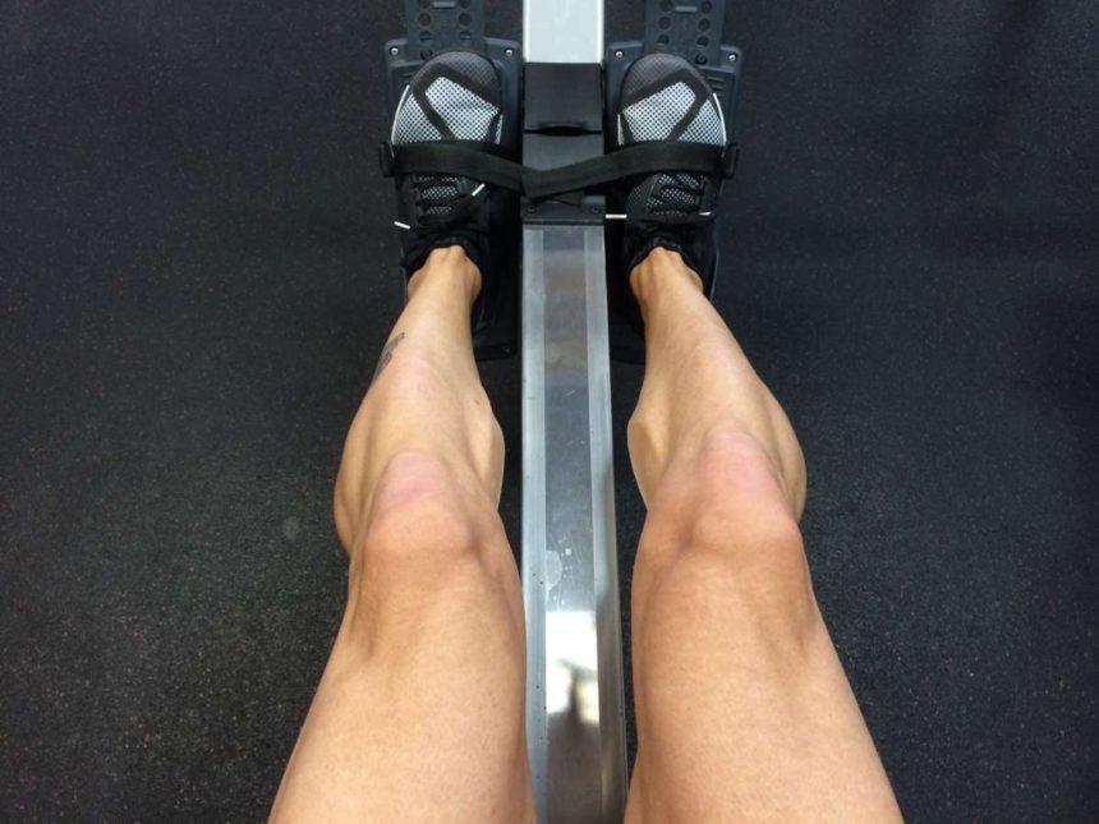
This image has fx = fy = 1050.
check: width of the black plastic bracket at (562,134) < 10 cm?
yes
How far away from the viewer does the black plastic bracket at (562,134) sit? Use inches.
38.8 in
